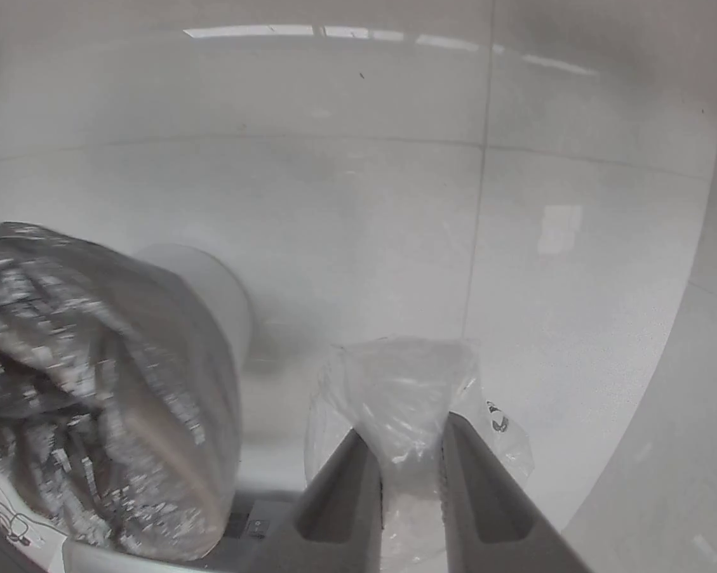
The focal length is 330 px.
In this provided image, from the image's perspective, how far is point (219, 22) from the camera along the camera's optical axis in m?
0.26

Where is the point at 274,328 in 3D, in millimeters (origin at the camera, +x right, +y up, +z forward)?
(-105, -53, 415)

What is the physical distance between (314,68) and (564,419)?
2.324 feet

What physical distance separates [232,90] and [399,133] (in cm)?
18.2

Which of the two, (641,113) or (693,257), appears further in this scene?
(693,257)

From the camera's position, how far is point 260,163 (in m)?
0.33

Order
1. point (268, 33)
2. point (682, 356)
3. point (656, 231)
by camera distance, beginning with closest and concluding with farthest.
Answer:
1. point (268, 33)
2. point (656, 231)
3. point (682, 356)

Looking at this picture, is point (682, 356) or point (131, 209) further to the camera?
point (682, 356)

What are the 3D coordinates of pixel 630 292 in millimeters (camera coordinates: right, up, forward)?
(450, -22, 440)

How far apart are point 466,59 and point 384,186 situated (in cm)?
16.8

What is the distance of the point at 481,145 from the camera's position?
333mm

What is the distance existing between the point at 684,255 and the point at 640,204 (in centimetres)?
18.6

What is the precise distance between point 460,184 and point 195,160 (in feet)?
0.97

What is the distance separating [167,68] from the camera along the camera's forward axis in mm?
279

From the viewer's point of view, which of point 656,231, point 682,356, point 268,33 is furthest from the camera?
point 682,356

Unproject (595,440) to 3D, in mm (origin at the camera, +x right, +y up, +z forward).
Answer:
(516, -363, 597)

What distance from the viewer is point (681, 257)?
0.42 metres

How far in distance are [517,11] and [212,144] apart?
372mm

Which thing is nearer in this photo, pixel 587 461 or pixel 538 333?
pixel 538 333

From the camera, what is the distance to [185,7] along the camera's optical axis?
0.25 metres

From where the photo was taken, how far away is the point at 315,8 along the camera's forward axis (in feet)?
0.86

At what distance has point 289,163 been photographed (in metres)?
0.33

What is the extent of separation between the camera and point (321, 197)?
350 mm
